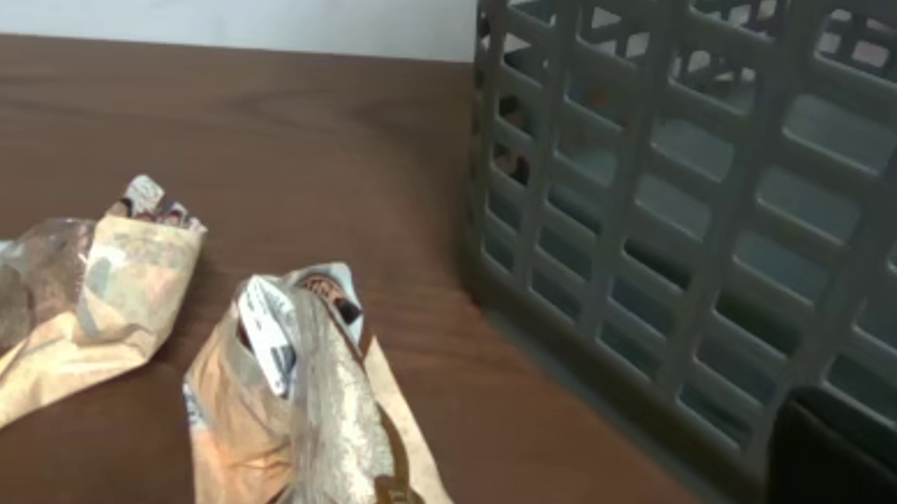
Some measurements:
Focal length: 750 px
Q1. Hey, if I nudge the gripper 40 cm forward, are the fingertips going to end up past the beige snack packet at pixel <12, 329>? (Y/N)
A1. Y.

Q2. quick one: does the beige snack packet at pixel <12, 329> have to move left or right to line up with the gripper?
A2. Right.

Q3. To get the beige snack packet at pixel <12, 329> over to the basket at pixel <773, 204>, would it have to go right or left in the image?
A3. Right.

